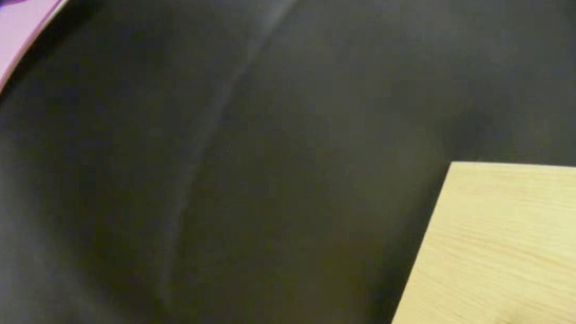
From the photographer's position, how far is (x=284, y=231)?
223 millimetres

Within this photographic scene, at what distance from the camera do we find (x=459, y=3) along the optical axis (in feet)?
0.77

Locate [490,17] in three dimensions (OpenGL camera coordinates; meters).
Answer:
(0.154, 0.155, -0.235)

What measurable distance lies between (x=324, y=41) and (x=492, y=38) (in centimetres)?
14.4

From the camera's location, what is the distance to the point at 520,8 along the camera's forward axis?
0.763 feet

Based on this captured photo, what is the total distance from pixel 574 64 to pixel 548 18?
2.50 inches

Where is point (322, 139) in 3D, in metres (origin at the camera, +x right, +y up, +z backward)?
(0.023, 0.017, -0.229)

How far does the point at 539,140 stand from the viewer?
24.7 centimetres

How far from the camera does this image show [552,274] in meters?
0.12

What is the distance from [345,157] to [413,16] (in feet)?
0.46

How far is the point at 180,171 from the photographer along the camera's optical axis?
21.1 cm

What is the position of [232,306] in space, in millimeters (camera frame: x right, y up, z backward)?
(-44, -104, -208)

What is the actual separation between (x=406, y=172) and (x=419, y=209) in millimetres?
35

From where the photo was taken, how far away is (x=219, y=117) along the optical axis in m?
0.22

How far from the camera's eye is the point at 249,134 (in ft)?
0.73

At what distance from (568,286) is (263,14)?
272mm

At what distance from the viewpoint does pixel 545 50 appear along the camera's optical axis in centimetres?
23.8

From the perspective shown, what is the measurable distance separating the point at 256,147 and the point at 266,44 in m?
0.08
